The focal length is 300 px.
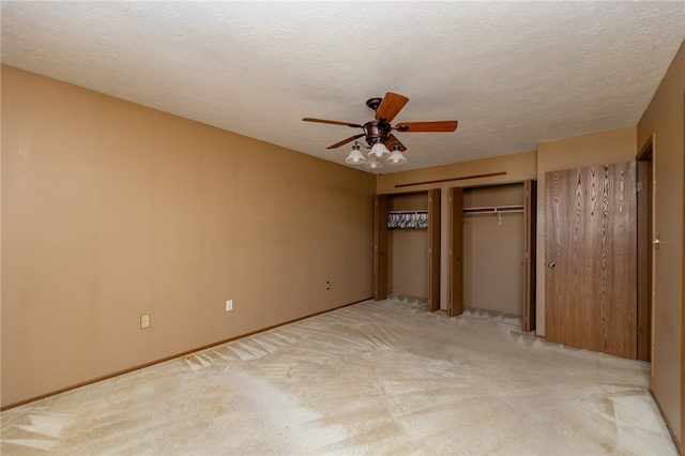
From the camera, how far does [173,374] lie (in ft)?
8.84

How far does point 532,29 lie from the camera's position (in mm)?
1696

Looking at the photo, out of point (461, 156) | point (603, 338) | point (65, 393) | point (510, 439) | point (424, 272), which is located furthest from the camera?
point (424, 272)

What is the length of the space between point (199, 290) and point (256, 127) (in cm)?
187

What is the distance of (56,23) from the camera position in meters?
1.70

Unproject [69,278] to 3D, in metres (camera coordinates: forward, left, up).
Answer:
(2.42, 2.20, -0.41)

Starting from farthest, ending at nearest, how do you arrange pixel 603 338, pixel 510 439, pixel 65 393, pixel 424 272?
pixel 424 272 → pixel 603 338 → pixel 65 393 → pixel 510 439

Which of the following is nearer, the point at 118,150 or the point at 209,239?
the point at 118,150

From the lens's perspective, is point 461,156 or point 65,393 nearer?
point 65,393

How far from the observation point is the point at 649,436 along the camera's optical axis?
6.24 ft

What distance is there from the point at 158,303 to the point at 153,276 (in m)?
0.27

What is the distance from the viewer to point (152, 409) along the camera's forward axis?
2172mm

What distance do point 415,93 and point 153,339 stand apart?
326 centimetres

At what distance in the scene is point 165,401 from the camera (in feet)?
7.43

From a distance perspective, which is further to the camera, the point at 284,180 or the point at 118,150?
the point at 284,180

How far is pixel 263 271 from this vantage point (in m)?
3.86

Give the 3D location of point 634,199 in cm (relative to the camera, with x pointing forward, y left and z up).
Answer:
(307, -297, 29)

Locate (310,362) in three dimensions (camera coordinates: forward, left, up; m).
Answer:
(2.95, 0.31, -1.31)

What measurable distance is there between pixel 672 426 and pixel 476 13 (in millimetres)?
2764

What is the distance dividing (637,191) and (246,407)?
4150 millimetres

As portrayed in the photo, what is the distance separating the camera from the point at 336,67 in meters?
2.10

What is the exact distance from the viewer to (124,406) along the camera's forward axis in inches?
86.8

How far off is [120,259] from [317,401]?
2.11m
